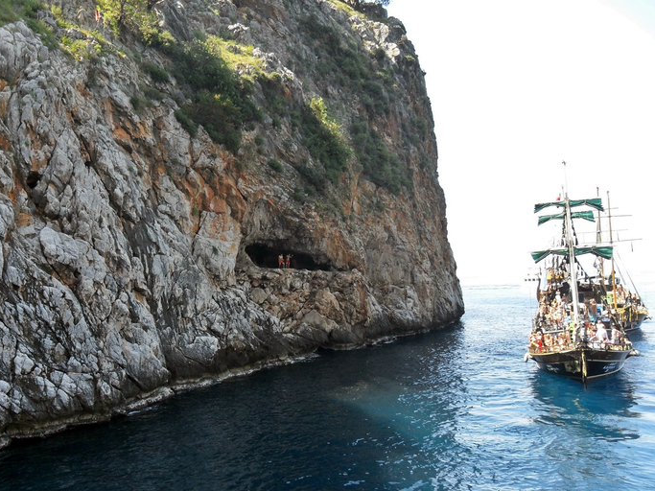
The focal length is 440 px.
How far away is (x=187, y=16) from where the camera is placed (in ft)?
131

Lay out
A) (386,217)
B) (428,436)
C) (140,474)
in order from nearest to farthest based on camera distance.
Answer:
1. (140,474)
2. (428,436)
3. (386,217)

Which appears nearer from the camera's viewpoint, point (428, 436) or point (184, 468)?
point (184, 468)

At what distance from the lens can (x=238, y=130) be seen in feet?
110

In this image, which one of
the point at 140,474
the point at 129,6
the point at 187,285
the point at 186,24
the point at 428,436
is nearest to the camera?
the point at 140,474

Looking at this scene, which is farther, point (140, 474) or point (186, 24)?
point (186, 24)

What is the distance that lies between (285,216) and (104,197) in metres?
15.0

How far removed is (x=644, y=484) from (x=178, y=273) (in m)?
23.3

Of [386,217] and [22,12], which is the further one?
[386,217]

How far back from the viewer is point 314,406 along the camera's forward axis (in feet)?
75.4

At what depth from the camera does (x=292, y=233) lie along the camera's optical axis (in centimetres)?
3675

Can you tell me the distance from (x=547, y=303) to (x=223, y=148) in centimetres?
3181

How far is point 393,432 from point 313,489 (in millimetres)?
5925

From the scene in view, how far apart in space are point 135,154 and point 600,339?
30.6 m

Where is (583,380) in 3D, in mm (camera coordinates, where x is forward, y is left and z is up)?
(25671, -14770, -7772)

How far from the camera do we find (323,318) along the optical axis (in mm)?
37156

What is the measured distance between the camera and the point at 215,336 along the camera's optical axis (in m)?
27.7

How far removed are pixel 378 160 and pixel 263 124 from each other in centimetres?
1719

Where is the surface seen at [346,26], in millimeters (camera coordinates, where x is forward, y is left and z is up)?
(57441, -2482, 28291)

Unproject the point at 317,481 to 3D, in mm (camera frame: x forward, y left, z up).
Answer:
(14898, 320, -7918)

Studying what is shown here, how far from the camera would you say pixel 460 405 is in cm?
2313

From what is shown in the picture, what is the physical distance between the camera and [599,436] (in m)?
18.3

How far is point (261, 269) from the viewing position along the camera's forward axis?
3403 cm
